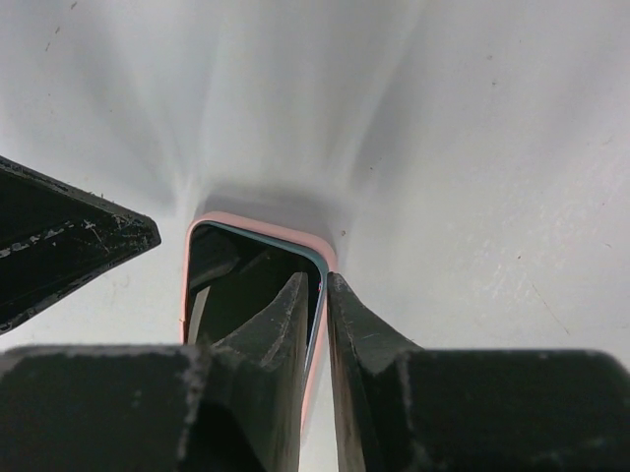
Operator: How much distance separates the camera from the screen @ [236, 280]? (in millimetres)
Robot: Somewhere near 194 mm.
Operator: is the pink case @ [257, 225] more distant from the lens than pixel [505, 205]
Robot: Yes.
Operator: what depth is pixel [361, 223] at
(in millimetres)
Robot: 182 mm.
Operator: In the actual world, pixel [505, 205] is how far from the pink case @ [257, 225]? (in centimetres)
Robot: Somewhere around 11.3 cm.
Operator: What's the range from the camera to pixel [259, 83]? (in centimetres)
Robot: Close to 17.7 cm.
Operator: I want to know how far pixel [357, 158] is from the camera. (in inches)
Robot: It's 6.9 in away.
